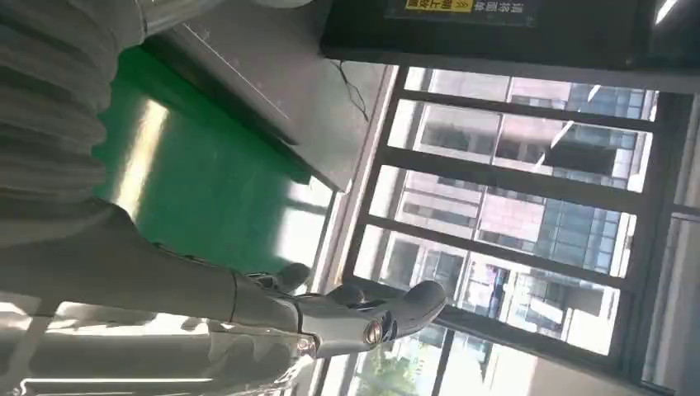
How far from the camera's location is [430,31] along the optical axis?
493 millimetres

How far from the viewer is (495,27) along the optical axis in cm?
46.5

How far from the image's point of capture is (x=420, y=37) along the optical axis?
1.634ft

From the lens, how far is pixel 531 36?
0.451 m

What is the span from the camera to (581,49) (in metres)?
0.431
